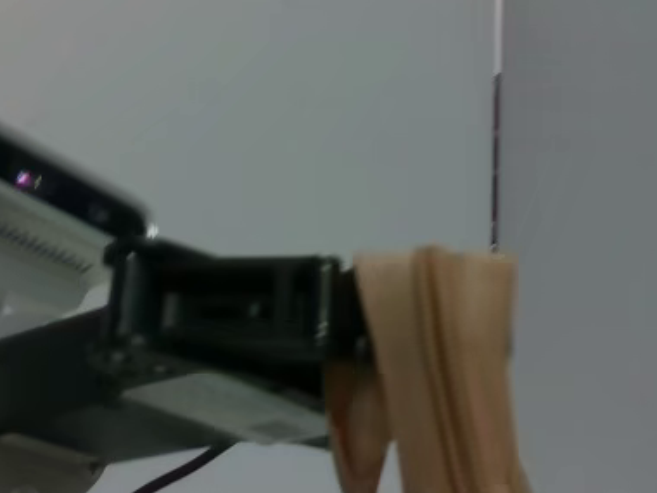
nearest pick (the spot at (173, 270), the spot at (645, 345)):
the spot at (173, 270)
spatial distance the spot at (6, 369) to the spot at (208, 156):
49 centimeters
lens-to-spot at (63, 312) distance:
38 centimeters
